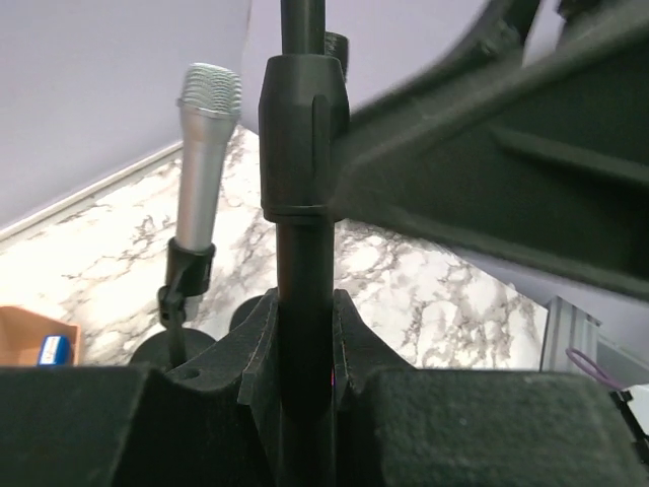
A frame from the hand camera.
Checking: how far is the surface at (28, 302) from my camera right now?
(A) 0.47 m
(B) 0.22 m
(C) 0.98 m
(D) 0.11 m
A
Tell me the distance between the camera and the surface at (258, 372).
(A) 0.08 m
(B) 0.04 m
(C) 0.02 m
A
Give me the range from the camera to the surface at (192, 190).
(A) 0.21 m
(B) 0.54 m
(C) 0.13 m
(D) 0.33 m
D
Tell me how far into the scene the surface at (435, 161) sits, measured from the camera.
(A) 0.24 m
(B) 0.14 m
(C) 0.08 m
C
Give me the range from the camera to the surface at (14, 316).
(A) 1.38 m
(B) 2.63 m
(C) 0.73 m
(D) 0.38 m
D
